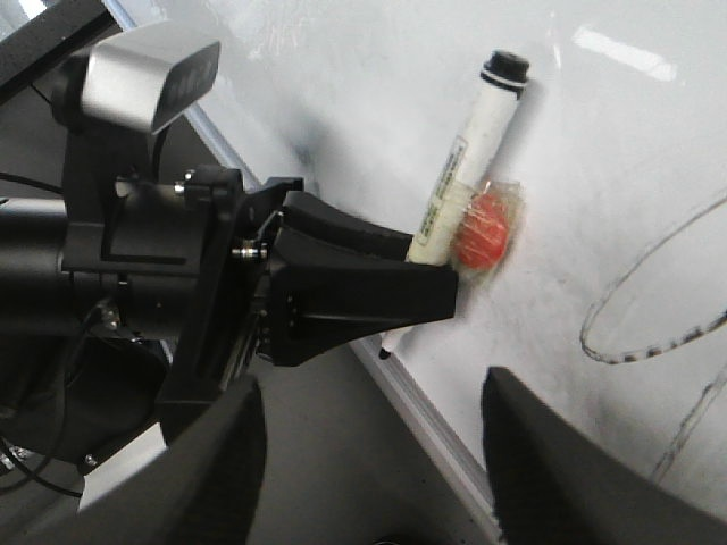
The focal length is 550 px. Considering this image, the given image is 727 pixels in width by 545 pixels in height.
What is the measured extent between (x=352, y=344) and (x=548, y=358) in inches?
5.05

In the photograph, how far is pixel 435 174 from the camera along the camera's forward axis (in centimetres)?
24.2

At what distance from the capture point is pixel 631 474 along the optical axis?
7.4 centimetres

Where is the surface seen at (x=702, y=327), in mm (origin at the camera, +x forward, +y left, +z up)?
(163, -97, -19)

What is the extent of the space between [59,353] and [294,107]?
0.22m

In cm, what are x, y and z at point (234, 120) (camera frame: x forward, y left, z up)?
(41.6, 9.9, 10.4)

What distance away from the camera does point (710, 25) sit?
0.15m

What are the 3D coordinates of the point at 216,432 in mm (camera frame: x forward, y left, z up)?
(88, 24, -27)

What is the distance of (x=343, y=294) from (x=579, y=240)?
0.286 ft

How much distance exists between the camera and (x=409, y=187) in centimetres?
25.8

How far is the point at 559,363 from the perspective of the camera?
0.20 meters

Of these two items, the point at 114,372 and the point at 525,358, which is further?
the point at 114,372

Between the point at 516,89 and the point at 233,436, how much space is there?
140mm

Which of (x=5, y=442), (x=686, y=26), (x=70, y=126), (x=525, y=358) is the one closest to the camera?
(x=686, y=26)

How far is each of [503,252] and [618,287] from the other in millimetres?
46

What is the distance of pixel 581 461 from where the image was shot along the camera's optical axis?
0.255ft

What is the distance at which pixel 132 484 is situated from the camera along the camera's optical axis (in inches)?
2.95

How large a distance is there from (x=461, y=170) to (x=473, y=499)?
0.14m

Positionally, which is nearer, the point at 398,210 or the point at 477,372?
the point at 477,372

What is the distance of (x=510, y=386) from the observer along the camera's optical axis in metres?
0.10

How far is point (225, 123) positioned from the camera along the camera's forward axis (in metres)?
0.43

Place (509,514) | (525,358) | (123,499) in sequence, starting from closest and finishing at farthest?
1. (123,499)
2. (509,514)
3. (525,358)

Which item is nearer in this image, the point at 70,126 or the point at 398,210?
the point at 70,126
